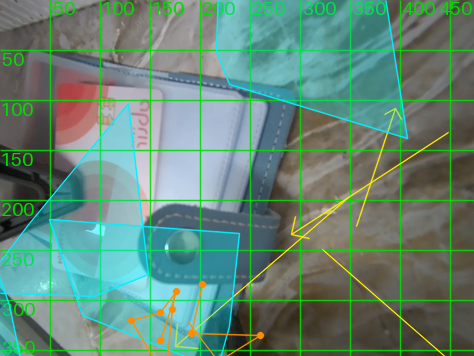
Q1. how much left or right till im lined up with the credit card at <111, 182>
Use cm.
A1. left: 5.2

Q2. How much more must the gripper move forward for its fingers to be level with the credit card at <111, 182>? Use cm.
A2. 3.8

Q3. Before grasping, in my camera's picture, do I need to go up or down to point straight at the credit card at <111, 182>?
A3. up

